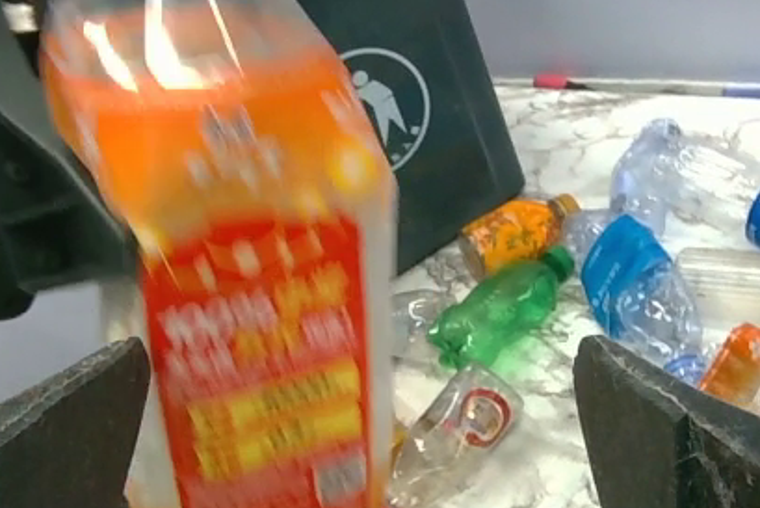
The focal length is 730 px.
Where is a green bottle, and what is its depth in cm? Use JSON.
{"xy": [511, 300], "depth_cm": 62.8}
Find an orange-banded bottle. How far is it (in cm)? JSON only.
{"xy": [214, 118], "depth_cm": 14.3}
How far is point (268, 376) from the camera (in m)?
0.16
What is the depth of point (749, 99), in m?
0.76
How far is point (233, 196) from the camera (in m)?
0.14
